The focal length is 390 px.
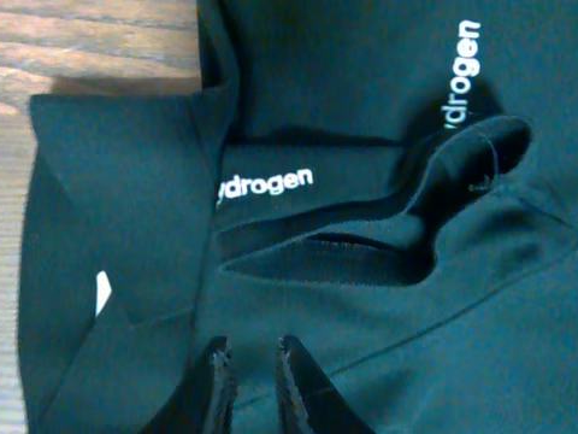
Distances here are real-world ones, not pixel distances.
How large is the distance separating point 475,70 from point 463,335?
125 mm

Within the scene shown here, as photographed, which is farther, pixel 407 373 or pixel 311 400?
pixel 407 373

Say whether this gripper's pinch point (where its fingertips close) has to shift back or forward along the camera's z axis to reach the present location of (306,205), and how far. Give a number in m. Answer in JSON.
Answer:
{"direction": "forward", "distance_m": 0.083}

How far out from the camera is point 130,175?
0.17 meters

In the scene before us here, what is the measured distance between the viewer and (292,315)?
0.18 m

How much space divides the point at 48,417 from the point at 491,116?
0.27 metres

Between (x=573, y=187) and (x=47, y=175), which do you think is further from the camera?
(x=573, y=187)

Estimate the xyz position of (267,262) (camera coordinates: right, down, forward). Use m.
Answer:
(-0.010, 0.020, 0.177)

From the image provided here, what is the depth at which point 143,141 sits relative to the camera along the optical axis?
16.0 cm

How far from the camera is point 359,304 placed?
18.6cm

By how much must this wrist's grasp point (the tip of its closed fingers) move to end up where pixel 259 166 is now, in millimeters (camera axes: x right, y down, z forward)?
(-4, -56, 77)

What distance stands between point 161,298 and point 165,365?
0.03 meters

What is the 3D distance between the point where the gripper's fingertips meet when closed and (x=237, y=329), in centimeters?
9.1

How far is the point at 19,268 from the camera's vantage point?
0.588 feet

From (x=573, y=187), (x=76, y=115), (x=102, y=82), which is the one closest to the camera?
(x=76, y=115)

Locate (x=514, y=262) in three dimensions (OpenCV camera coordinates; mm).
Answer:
(103, 21, 187)

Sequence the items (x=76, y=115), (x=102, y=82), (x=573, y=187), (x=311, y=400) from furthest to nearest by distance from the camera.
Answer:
(x=573, y=187)
(x=102, y=82)
(x=76, y=115)
(x=311, y=400)

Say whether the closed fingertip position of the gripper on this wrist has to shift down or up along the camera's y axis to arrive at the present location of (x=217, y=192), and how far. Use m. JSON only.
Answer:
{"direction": "up", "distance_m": 0.045}

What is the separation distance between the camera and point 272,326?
7.18 inches

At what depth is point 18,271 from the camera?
0.594ft

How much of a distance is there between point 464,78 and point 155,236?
0.524 ft

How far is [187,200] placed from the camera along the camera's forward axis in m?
0.17

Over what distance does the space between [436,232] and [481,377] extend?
8.1 centimetres

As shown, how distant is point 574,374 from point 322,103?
0.606ft

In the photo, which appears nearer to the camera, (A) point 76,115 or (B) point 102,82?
(A) point 76,115

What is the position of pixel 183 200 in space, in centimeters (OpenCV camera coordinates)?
(-4.8, -0.7, 17.3)

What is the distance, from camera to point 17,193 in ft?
0.58
